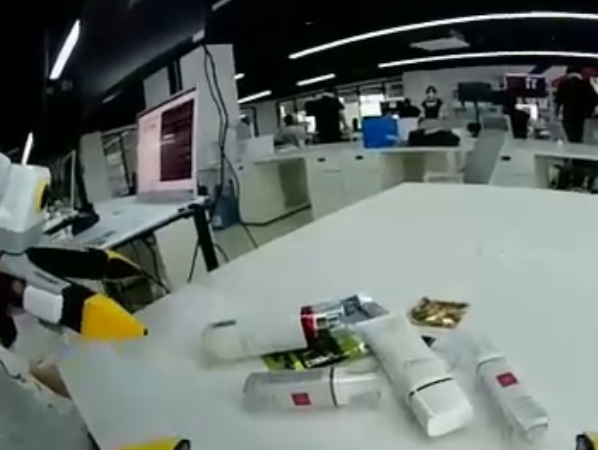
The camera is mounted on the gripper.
Camera-to-pixel (x=252, y=433) range? Answer in a sentence. That's 279mm.
depth of the thick tube at (x=412, y=372)
Answer in a sentence. It's roughly 273mm from the lens.
Give the range difference of pixel (x=180, y=101) relative to pixel (x=373, y=348). Tell me briefly. 416mm behind.
